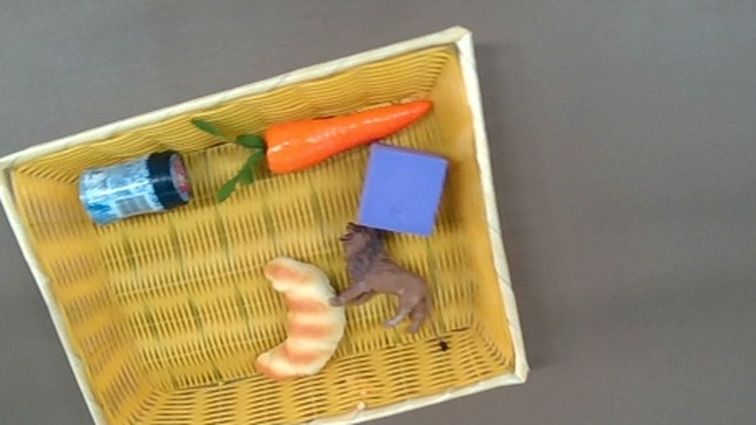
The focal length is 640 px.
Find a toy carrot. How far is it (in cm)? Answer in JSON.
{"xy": [294, 145], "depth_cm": 51.8}
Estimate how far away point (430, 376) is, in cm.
56.4
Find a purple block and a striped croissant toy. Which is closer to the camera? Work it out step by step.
Purple block: pixel (402, 178), depth: about 50.1 cm
Striped croissant toy: pixel (315, 322), depth: about 56.1 cm
Compare the depths: 50.1 < 56.1
Closer to the camera: purple block
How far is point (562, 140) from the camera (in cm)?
55.0
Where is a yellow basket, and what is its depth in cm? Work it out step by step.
Location: (165, 308)
Opposite edges: (55, 321), (494, 203)
Apparent size = sqrt((494 - 55)^2 + (321 - 203)^2) = 455 px
Physical size: about 38.5 cm
Depth = focal length * physical size / apparent size = 640 * 38.5 / 455 = 54.2 cm
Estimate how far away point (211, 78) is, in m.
0.543
